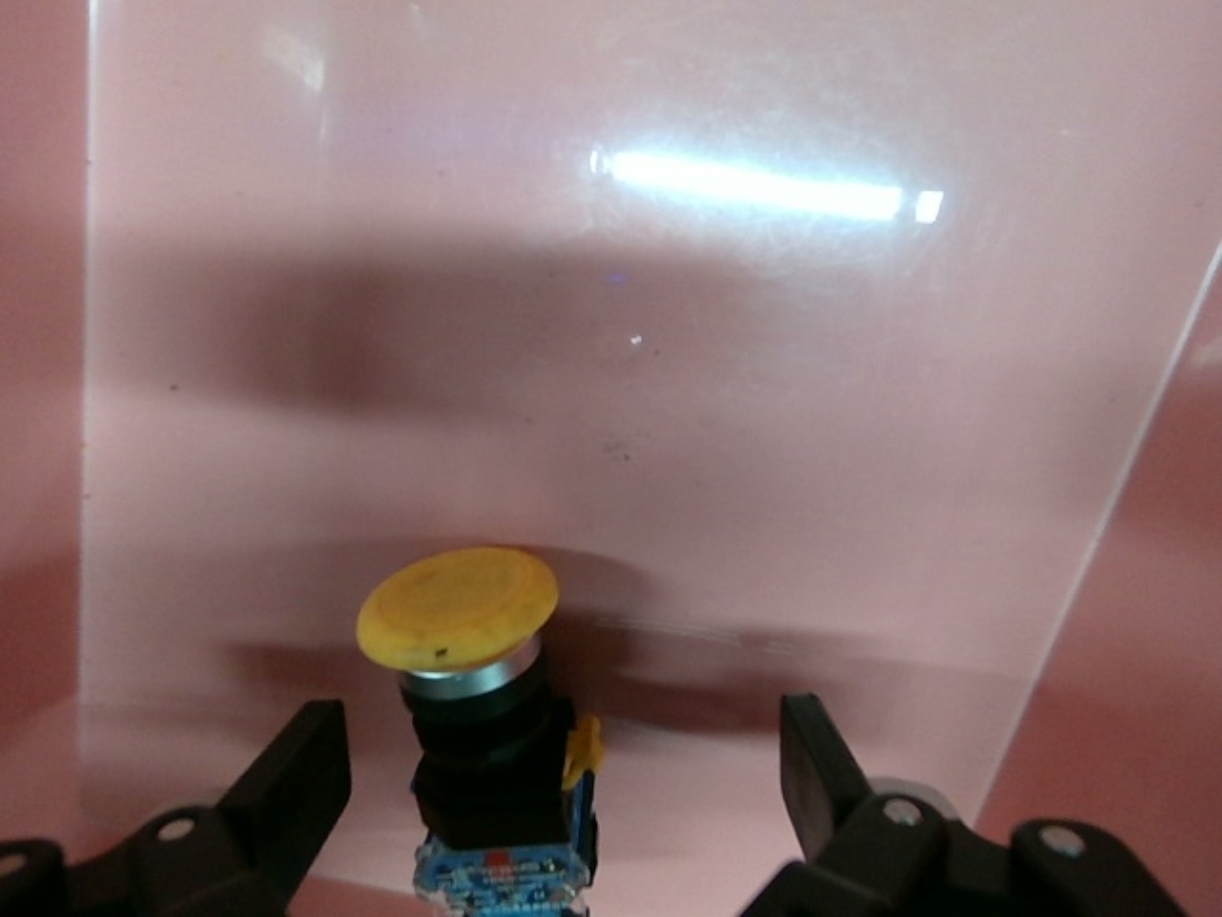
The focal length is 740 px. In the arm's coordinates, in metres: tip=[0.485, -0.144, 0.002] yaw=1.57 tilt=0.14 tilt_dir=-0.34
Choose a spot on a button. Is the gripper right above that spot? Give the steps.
Button: at (487, 734)
Going straight down, the gripper lands at: (566, 730)
Gap right in the image ≈ -0.013 m
Gap up in the image ≈ 0.011 m
Image right, in the arm's axes = (cos(yaw), sin(yaw)) = (cos(1.57), sin(1.57)) = (0.001, 1.000)
Image up, in the arm's axes = (-sin(yaw), cos(yaw)) = (-1.000, 0.001)
Move = gap right × image right + gap up × image up = -0.013 × (0.001, 1.000) + 0.011 × (-1.000, 0.001) = (-0.011, -0.013) m
New position = tip + move = (0.485, -0.144) + (-0.011, -0.013) = (0.474, -0.157) m
Length of the move = √((-0.011)² + (-0.013)²) = 0.017 m
Lined up (within 0.02 m)? 0.017 < 0.02, so yes
